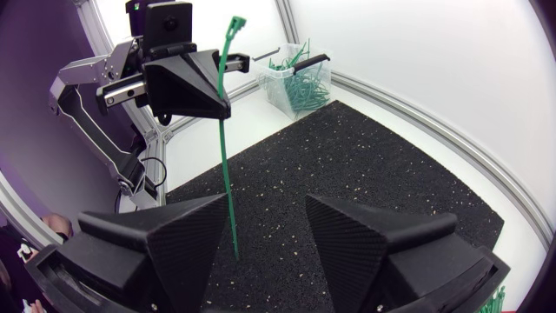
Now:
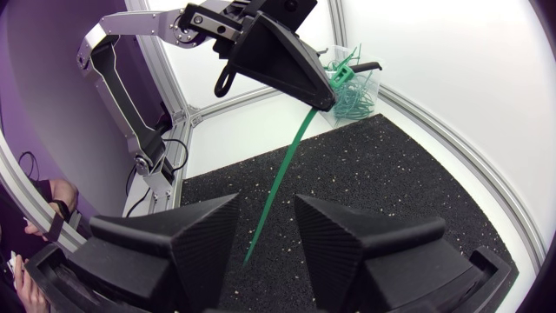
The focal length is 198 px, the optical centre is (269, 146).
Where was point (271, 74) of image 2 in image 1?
moved
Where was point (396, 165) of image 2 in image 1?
[356, 144]
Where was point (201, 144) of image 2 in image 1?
[176, 158]
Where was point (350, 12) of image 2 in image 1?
[298, 9]
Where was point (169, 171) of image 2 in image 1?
[152, 188]
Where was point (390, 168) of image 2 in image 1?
[350, 148]
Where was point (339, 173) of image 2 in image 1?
[303, 161]
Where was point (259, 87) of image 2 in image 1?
hidden
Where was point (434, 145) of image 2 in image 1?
[393, 120]
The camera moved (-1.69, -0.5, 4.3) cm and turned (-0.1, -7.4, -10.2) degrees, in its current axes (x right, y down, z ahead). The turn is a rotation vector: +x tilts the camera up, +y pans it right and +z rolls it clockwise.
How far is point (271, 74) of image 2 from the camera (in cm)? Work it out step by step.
Same point in image 1: it moved, so can't triangulate
Estimated depth ≈ 12.6 cm
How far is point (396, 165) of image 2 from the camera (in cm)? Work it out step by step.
Same point in image 1: (356, 144)
Lens distortion: too large to triangulate
Estimated depth ≈ 36.0 cm
